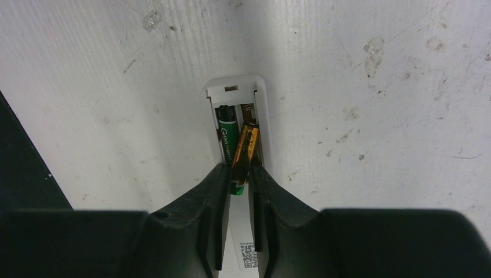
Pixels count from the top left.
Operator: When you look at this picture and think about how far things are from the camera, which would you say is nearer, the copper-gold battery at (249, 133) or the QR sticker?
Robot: the copper-gold battery
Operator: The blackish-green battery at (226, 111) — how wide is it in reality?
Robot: about 1.0 cm
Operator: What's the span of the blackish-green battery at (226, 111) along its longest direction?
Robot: about 2.9 cm
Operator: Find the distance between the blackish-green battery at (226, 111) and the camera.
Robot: about 13.5 cm
